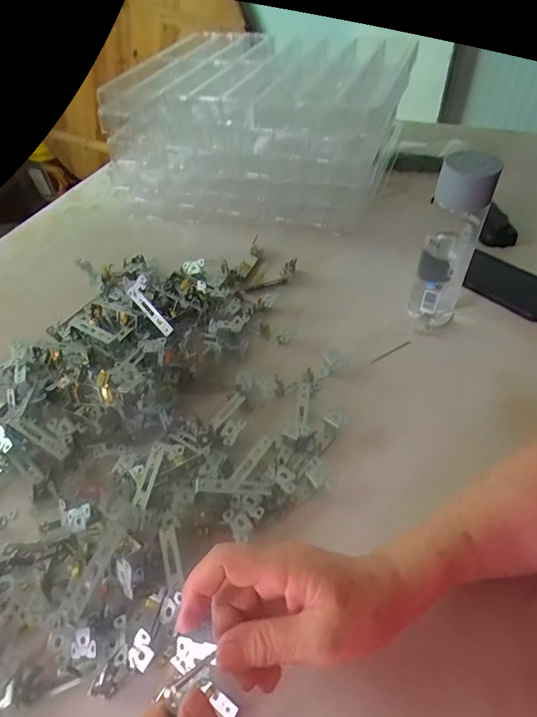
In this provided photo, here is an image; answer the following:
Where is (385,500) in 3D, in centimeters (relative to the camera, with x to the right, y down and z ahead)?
(11.4, 13.9, 42.2)

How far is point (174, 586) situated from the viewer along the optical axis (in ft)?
1.136

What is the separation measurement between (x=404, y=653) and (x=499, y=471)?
160 mm

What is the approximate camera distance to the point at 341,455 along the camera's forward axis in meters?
0.454

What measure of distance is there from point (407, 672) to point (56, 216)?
2.807 ft

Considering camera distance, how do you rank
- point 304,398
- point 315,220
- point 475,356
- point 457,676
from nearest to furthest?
point 457,676 → point 304,398 → point 475,356 → point 315,220

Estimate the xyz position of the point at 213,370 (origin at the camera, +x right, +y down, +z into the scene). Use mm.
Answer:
(-67, 15, 525)

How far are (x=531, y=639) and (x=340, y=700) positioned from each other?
0.152 meters

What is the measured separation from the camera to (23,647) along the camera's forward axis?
0.340 m

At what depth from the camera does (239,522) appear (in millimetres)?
384

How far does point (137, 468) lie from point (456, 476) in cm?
32.1

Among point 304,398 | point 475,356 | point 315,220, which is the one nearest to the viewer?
point 304,398

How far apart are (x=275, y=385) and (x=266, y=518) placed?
5.59 inches

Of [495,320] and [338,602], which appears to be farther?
[495,320]

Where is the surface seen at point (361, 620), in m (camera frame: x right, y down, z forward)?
(0.057, 0.160, 0.265)

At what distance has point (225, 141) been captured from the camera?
619mm

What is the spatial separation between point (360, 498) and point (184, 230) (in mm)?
518

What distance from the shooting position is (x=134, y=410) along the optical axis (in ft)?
1.527

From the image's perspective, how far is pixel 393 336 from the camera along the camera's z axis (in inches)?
21.78

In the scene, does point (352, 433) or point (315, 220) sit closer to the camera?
point (352, 433)

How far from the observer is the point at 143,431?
0.459 m

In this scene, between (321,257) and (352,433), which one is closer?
(352,433)

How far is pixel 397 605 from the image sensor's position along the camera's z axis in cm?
27.6
